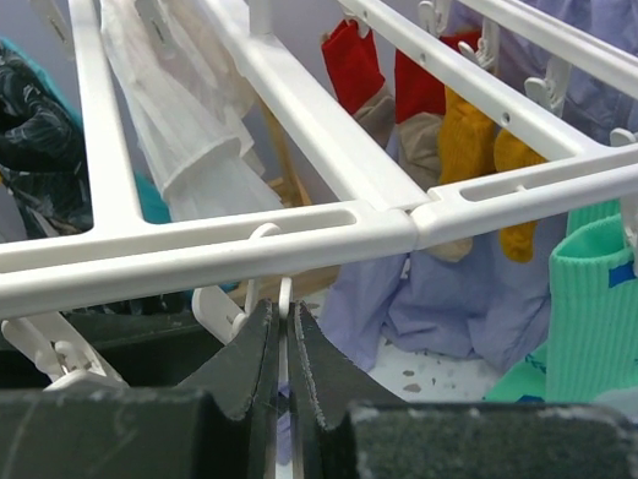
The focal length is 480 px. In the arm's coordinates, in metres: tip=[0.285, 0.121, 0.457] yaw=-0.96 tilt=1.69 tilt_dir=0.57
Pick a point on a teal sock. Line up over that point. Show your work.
Teal sock: pixel (610, 308)
Where the gripper would land: (282, 310)
Gap right in the image ≈ 0.147 m
Gap up in the image ≈ 0.070 m
Image right, in the arm's axes = (cos(yaw), sin(yaw)) = (cos(-0.96), sin(-0.96)) = (0.574, -0.819)
Image up, in the arm's axes = (-sin(yaw), cos(yaw)) = (0.819, 0.574)
Move = gap right × image right + gap up × image up = 0.147 × (0.574, -0.819) + 0.070 × (0.819, 0.574) = (0.142, -0.080) m
New position = tip + move = (0.285, 0.121) + (0.142, -0.080) = (0.427, 0.041) m
Distance to move = √(0.142² + (-0.080)²) = 0.163 m
Lined up to begin with (within 0.02 m)? 0.163 ≥ 0.02, so no
